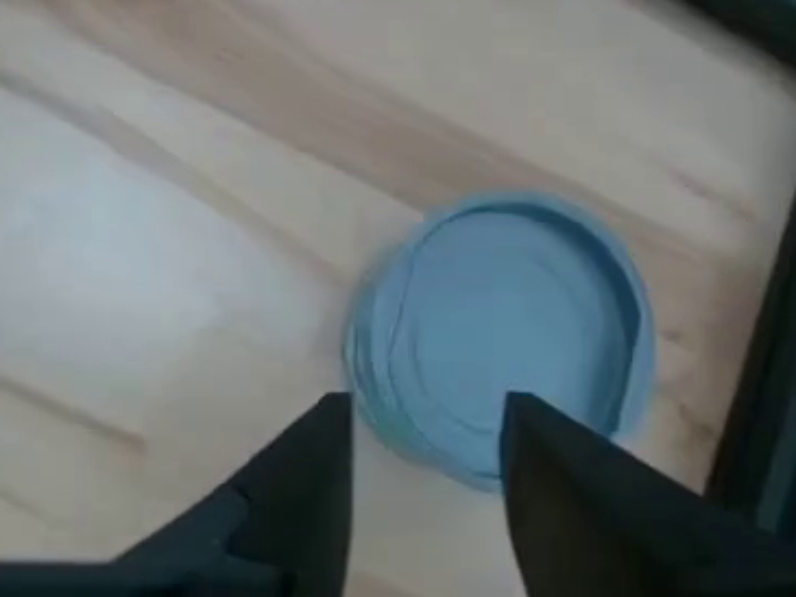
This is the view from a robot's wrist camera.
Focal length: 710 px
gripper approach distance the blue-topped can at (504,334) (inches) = 2.1
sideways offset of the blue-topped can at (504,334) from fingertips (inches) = 0.8 right
